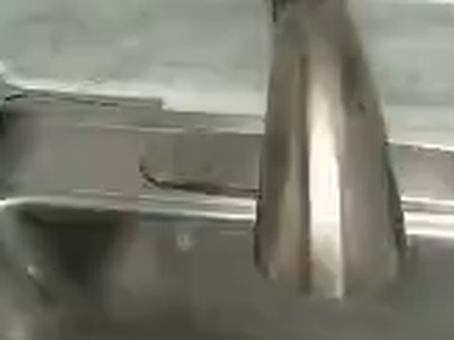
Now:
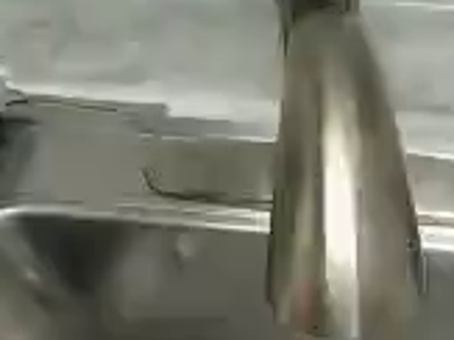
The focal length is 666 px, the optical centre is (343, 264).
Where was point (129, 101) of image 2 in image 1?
[126, 96]
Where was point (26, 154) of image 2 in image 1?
[24, 147]
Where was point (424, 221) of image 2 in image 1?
[411, 207]
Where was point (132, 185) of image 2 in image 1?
[128, 176]
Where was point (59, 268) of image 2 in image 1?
[58, 261]
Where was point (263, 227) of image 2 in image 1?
[253, 213]
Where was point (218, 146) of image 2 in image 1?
[212, 137]
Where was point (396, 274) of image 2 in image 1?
[380, 245]
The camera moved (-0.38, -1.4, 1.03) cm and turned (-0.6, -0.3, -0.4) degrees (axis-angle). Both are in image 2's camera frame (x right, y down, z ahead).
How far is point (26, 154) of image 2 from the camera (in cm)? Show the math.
Match in image 1: (24, 147)
Lens distortion: small
Corrected for the turn = (24, 147) rotated by (0.6, 0.3, 0.4) degrees = (29, 138)
Parallax in y = 138 − 154 = -16 px
Pixels from centre = 138 − 264 = -126 px
Depth = (focal length × move down − pixels from centre × move ahead) / parallax = (666 × (-1.4) − (-126) × 1.03) / (-16) = (-932.4 − (-129.78)) / (-16) = -802.62 / (-16) = 50.2 cm
